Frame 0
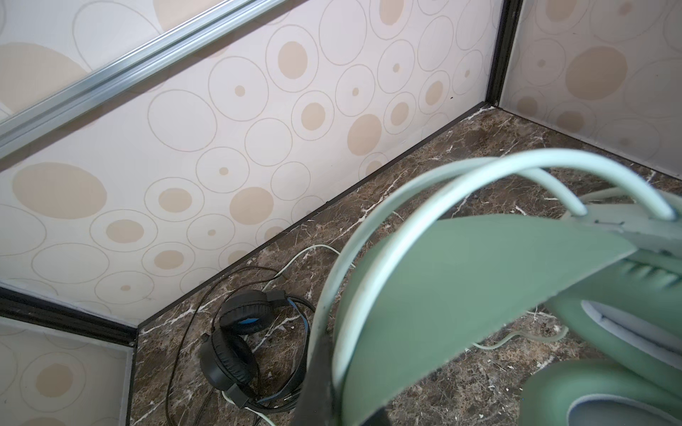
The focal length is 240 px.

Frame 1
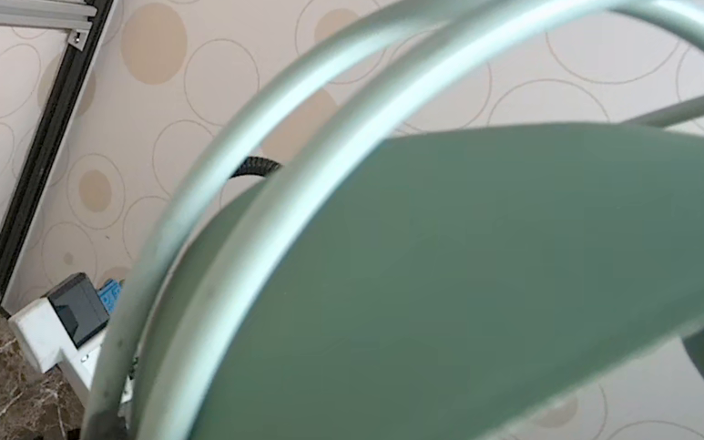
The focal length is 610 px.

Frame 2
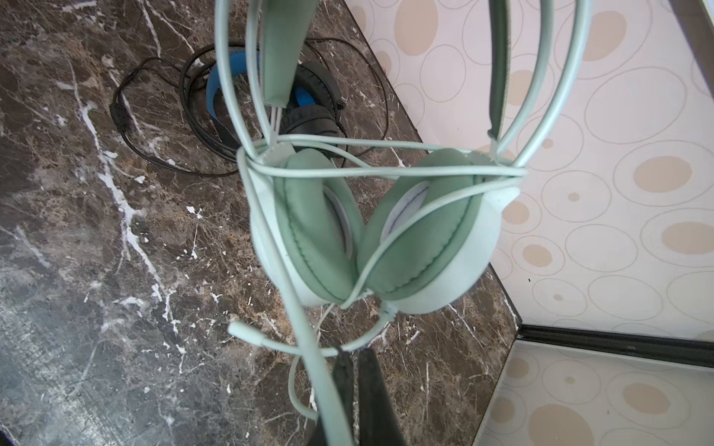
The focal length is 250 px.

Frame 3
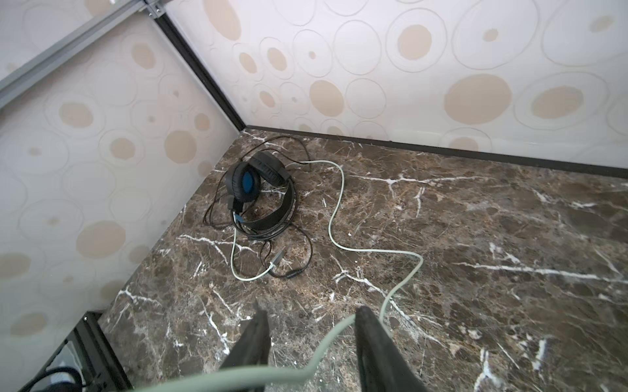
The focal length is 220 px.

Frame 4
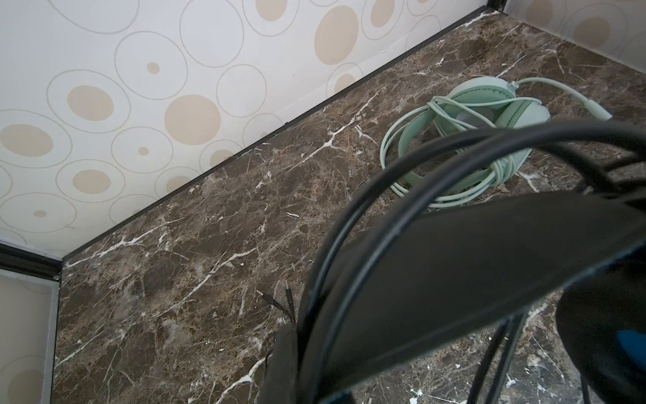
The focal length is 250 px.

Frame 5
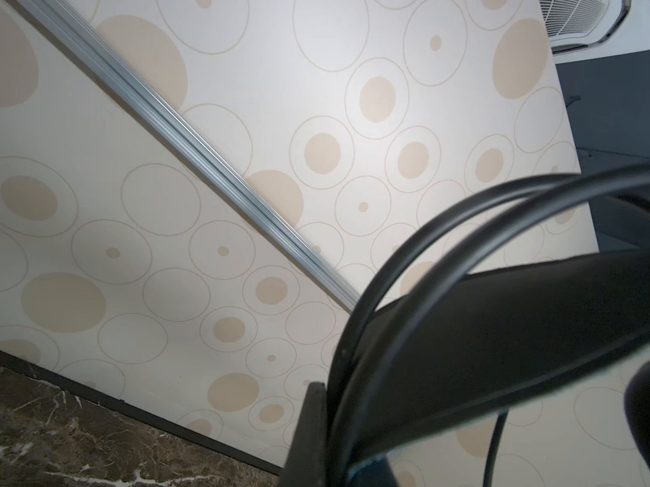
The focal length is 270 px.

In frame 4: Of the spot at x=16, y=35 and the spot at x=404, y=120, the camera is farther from the spot at x=404, y=120.
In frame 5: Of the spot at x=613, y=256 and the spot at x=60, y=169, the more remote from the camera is the spot at x=60, y=169.
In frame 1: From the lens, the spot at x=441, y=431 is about 6.6 cm away.
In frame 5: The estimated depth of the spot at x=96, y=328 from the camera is 46.6 cm.
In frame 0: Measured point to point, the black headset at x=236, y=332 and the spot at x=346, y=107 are 50.3 cm apart.
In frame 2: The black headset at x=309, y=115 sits 33.7 cm from the camera.
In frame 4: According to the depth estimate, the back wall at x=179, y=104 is 45.1 cm from the camera.
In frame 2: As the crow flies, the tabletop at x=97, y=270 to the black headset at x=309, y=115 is 29.2 cm.
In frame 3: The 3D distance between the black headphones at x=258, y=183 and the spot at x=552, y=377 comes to 62.4 cm.
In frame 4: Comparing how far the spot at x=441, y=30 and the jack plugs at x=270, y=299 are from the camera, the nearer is the jack plugs at x=270, y=299.
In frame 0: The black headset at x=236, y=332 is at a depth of 46.3 cm.
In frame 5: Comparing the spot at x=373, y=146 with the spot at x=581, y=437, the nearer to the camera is the spot at x=373, y=146.
